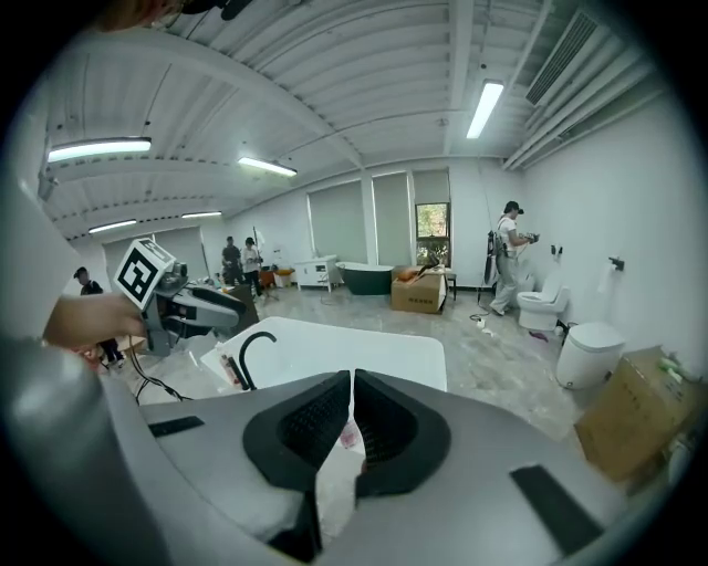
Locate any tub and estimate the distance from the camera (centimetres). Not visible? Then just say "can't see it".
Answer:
(364,343), 109 centimeters
